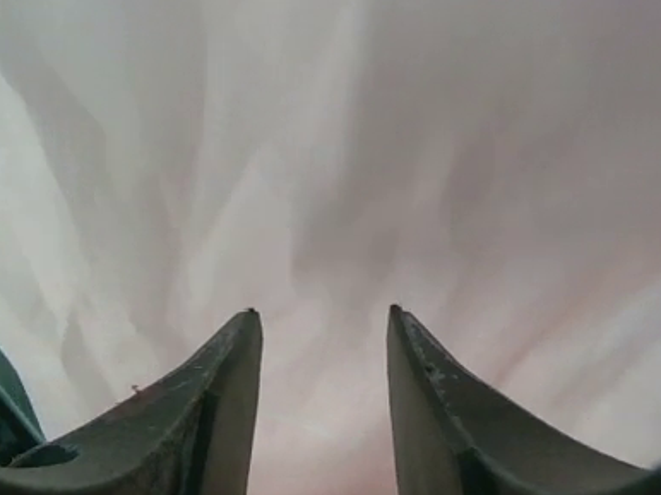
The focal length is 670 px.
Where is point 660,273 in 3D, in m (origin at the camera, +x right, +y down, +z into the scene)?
(0.094, 0.007, 0.190)

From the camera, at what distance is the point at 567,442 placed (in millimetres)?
81

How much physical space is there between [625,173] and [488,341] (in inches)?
2.87

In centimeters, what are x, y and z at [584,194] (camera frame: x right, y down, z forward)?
(7.5, -1.6, 19.6)

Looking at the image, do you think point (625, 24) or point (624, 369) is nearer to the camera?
point (625, 24)

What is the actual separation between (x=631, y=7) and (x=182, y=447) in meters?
0.169

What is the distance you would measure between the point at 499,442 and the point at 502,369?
15.3cm

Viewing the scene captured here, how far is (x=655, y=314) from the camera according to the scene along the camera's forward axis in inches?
7.65

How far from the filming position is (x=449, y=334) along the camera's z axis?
238 mm

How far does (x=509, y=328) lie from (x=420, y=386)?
128mm

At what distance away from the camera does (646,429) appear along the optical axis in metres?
0.204

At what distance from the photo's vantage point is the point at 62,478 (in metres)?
0.063

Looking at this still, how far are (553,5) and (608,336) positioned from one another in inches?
3.94

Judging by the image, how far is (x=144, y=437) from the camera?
0.264 ft

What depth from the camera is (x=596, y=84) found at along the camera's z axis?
0.614ft

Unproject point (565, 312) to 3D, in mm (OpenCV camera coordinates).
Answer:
(73, 20, 207)

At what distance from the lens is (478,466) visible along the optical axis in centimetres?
7.0

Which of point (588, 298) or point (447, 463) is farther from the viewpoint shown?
point (588, 298)

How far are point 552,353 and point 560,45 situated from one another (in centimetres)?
9.6

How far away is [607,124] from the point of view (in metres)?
0.187

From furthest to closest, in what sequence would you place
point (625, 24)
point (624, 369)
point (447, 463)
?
point (624, 369)
point (625, 24)
point (447, 463)

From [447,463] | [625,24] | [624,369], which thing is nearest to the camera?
[447,463]

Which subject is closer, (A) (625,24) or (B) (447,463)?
(B) (447,463)
